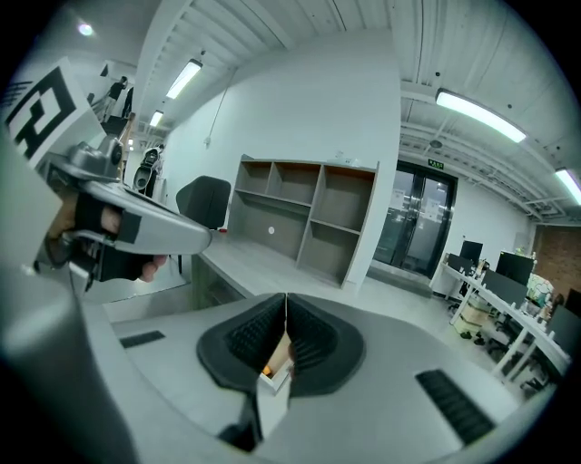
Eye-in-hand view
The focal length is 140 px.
How much distance lies between the surface at (343, 159) and the surface at (223, 109), point to point? Answer: 1.735 m
If you measured straight from the surface at (310, 249) to the surface at (182, 217) with a ruler, what would you get? Answer: 0.741 m
Work out how much farther the surface at (287, 183) lies from the camera than the surface at (343, 159) does. Answer: 0.280 m
So is the surface at (223, 109) further from the camera than 0.67 m, would you say? Return a boolean. Answer: true
How far is the surface at (310, 249) from me, looking through this camera? Answer: 0.791 m
